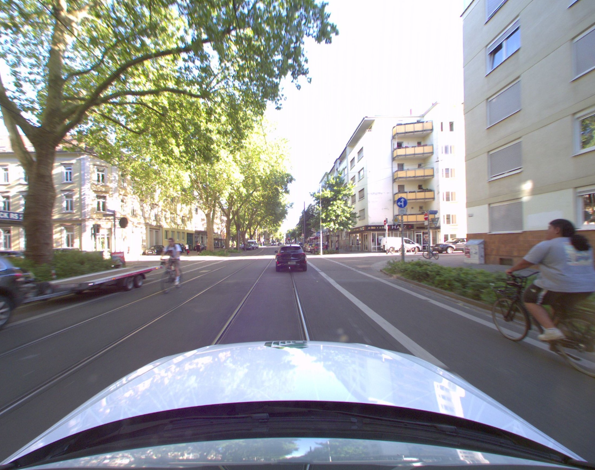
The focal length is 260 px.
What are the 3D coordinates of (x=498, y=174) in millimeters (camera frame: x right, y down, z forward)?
(10552, -3110, 14495)

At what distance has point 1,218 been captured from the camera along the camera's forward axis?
17009 mm

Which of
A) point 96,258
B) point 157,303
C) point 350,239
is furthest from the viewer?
point 350,239

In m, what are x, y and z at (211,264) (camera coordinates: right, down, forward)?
(-7.05, 2.35, 20.94)

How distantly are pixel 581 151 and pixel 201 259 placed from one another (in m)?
28.2

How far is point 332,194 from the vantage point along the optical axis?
3253 centimetres

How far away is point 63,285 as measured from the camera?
710 cm

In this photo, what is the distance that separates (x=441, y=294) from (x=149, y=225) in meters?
41.6

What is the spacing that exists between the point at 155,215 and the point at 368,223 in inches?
1318

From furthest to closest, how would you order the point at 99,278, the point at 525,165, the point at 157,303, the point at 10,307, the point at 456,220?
the point at 456,220 → the point at 525,165 → the point at 99,278 → the point at 157,303 → the point at 10,307

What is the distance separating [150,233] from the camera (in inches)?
1587

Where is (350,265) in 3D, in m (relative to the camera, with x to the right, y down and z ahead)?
(3.31, 1.93, 16.83)

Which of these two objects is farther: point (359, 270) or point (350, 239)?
point (350, 239)

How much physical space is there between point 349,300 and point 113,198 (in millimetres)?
35078

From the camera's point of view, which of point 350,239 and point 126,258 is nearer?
point 126,258

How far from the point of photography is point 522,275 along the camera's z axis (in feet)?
13.3

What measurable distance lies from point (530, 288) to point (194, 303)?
6.73 meters

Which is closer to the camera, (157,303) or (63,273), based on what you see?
(157,303)

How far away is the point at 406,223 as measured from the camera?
33.8 m

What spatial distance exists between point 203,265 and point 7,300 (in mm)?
14517

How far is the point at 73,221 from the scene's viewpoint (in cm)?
2921

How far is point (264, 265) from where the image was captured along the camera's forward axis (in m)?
17.6

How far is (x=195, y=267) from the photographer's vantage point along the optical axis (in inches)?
706
